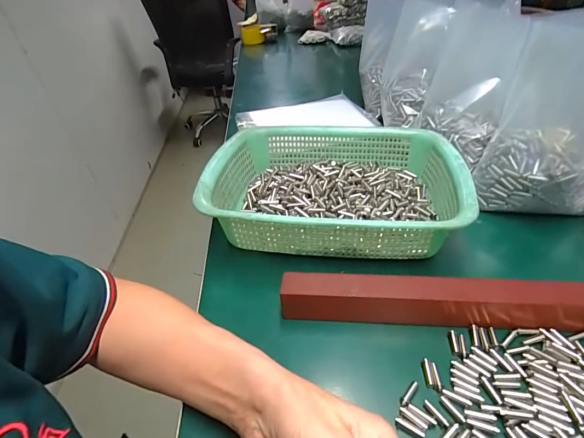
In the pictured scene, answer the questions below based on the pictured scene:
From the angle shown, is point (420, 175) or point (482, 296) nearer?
point (482, 296)

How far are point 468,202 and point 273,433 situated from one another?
0.261m

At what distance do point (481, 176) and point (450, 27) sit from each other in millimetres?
241

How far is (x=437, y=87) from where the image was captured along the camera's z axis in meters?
0.461

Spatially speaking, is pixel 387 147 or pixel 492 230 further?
pixel 387 147

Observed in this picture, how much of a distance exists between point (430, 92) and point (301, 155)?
0.211m

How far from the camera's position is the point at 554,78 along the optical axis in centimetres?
36.0

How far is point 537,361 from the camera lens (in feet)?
0.853

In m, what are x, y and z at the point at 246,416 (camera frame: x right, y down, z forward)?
(-0.027, 0.123, 0.219)

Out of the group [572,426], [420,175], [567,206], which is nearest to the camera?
[572,426]

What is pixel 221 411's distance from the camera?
0.235m

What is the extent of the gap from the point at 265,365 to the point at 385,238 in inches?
6.82

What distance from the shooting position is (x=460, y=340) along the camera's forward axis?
0.938 ft

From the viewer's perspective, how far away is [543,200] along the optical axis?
1.229 feet

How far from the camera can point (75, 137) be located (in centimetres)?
150.5

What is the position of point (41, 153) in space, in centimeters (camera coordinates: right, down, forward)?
(-103.2, -27.7, 146.8)

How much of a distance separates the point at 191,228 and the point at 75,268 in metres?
1.695

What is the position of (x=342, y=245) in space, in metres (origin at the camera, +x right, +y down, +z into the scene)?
(0.055, 0.028, 0.355)

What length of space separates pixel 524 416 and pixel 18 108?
1.770 meters

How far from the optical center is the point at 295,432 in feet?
0.611

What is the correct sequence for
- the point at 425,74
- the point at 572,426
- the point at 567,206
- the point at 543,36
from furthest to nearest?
the point at 425,74, the point at 567,206, the point at 543,36, the point at 572,426

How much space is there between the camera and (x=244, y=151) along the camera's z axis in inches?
19.11

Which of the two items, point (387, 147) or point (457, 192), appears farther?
point (387, 147)
